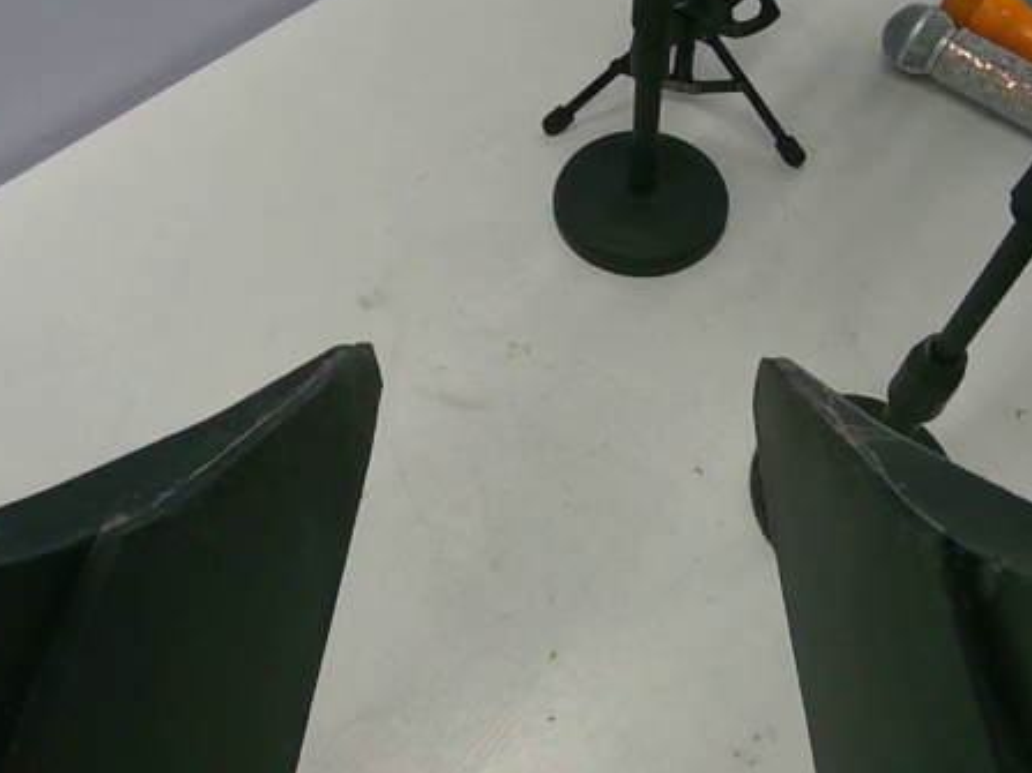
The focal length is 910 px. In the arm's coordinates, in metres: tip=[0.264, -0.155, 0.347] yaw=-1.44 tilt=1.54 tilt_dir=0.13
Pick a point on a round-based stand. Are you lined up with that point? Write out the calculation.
Round-based stand: at (654, 234)
Going straight down, the gripper lands at: (578, 750)
Offset right in the image ≈ 0.042 m
Offset up in the image ≈ 0.290 m
Image right, in the arm's axes = (cos(yaw), sin(yaw)) = (cos(-1.44), sin(-1.44)) = (0.130, -0.991)
Image up, in the arm's axes = (-sin(yaw), cos(yaw)) = (0.991, 0.130)
Move = offset right · image right + offset up · image up = 0.042 · (0.130, -0.991) + 0.290 · (0.991, 0.130) = (0.293, -0.004) m
Goal = tip + move = (0.264, -0.155) + (0.293, -0.004) = (0.557, -0.159) m
Distance to move = √(0.293² + (-0.004)²) = 0.293 m
Lined up (within 0.02 m)? 0.293 ≥ 0.02, so no
